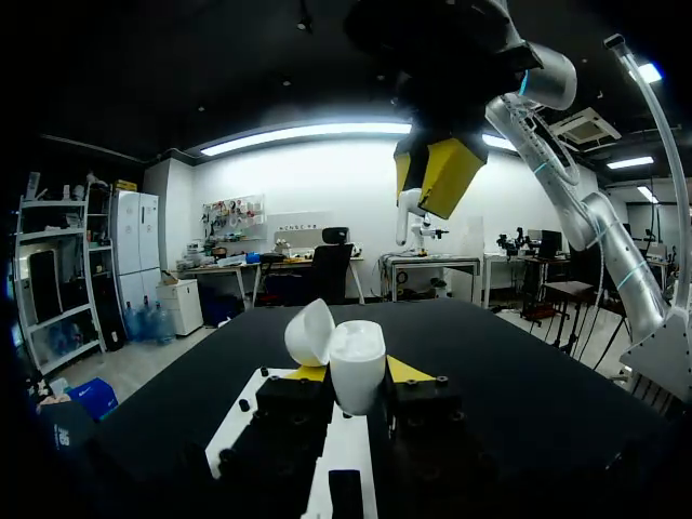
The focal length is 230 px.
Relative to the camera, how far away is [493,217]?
119.46 inches

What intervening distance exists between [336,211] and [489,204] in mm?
2315

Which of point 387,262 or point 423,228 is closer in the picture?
point 387,262

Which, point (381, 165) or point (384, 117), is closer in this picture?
point (384, 117)

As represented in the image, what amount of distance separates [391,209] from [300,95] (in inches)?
81.47

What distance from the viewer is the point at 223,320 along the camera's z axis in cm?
238.7

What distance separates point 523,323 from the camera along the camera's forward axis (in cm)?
209.0

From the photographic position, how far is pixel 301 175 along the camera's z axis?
9.721 ft

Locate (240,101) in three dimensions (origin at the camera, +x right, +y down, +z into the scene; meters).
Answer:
(-1.687, -2.380, 2.161)

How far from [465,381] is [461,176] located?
0.275 metres

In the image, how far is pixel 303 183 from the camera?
2.970m

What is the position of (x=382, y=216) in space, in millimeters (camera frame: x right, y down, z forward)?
(274, -750, 3021)

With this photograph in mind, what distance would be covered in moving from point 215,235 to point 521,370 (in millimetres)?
3755

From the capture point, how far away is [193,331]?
2150 millimetres

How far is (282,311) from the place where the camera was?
2.023ft

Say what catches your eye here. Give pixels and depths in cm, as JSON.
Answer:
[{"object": "white earbud case", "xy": [358, 370], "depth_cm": 9.1}, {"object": "lid", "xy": [311, 330], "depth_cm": 10.7}]

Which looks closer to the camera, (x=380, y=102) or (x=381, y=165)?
(x=380, y=102)

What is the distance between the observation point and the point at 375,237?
3035 millimetres
